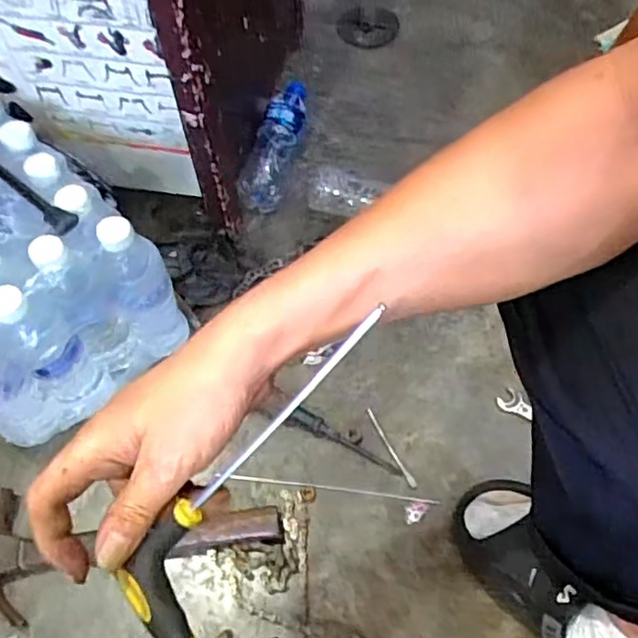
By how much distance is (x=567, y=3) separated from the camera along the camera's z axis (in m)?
1.123

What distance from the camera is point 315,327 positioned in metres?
0.338

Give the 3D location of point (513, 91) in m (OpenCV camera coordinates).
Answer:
(0.341, -0.397, 1.107)

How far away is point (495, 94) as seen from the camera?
1.080 meters

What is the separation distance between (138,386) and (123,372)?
1.529 feet

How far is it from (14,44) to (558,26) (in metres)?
0.905

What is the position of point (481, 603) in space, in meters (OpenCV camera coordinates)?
(0.167, 0.293, 0.644)

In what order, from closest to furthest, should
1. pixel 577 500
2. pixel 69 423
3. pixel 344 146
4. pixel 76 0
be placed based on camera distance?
pixel 577 500, pixel 76 0, pixel 69 423, pixel 344 146

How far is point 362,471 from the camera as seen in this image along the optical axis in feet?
2.351

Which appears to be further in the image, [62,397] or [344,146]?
[344,146]

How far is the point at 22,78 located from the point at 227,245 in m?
0.301

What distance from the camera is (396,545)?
0.678 meters

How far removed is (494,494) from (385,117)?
2.047 ft

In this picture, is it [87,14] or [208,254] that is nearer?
[87,14]

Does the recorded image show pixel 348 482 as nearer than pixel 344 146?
Yes

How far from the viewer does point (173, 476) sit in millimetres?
327

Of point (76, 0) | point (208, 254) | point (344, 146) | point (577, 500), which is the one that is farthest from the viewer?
point (344, 146)

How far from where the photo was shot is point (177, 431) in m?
0.326

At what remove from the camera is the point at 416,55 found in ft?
3.567

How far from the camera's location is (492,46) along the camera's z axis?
1.059 metres

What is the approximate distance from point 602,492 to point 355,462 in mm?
341

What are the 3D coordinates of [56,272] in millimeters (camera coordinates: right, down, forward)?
(-245, -43, 609)

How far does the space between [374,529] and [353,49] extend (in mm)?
796
